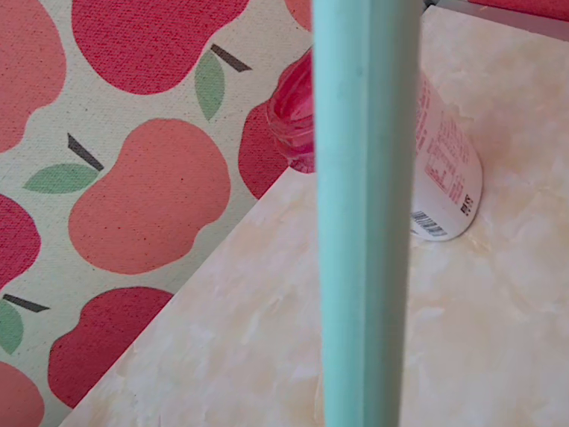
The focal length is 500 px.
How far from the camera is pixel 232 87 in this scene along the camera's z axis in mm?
545

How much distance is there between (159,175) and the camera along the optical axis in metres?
0.570

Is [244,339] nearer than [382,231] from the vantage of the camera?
No

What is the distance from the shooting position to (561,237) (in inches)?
8.76

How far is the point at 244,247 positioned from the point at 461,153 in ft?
0.878

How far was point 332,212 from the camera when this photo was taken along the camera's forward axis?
0.177 ft

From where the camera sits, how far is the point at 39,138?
20.95 inches

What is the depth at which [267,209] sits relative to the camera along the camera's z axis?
496 mm

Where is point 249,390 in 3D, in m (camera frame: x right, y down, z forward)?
(-0.021, 0.111, 0.356)

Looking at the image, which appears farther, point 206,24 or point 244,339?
point 206,24

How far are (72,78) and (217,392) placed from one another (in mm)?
316

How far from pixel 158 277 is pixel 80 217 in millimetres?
108

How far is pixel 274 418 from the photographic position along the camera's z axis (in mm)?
321

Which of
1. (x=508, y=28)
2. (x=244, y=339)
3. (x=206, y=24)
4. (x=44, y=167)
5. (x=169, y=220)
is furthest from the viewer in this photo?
(x=169, y=220)

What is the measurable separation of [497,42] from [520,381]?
0.772 feet

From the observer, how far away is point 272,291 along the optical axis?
0.405 metres

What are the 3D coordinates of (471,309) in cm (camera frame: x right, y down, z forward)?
(9.5, 4.4, 24.2)

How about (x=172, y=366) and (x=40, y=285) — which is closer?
(x=172, y=366)

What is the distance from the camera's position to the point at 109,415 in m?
0.513

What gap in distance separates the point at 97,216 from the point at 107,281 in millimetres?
78

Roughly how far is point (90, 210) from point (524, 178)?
0.461m

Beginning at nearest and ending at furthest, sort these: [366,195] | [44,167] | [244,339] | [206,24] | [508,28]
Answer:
[366,195], [508,28], [244,339], [206,24], [44,167]

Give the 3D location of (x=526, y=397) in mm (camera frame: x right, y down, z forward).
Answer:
(101, 71, 199)
